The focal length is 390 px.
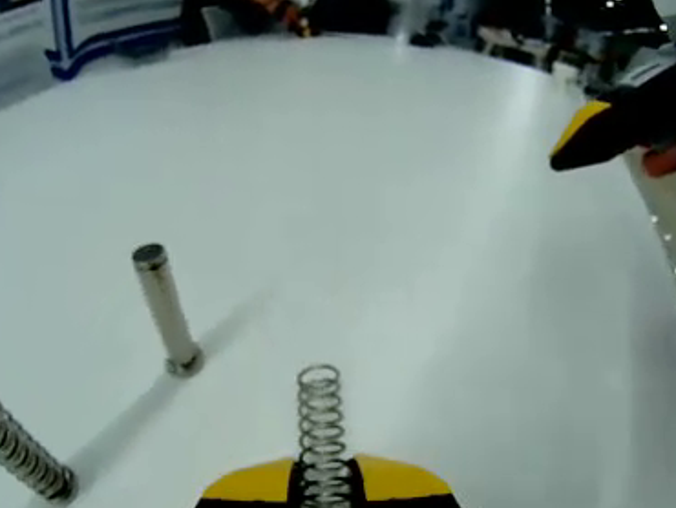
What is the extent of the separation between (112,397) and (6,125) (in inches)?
26.91

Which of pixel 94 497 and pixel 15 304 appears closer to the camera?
pixel 94 497

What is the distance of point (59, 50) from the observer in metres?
1.455

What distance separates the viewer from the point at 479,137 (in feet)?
1.322

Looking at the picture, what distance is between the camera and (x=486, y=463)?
0.120 metres

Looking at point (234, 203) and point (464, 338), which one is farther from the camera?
point (234, 203)

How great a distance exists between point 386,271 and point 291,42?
1.076 m

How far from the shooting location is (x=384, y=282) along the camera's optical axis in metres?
0.197

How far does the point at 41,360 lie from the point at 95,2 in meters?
2.317

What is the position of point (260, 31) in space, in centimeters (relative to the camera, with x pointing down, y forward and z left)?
(-86.1, 129.9, 28.4)

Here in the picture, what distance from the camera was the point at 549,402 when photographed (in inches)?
5.54

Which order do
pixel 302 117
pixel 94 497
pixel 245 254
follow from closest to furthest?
pixel 94 497 → pixel 245 254 → pixel 302 117

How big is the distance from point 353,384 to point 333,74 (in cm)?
61.3

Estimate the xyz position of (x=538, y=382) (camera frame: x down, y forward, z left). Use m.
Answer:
(0.055, 0.150, -0.090)

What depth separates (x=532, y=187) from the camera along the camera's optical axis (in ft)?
1.022

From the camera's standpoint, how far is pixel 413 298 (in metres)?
0.189

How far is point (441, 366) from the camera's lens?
0.156 meters
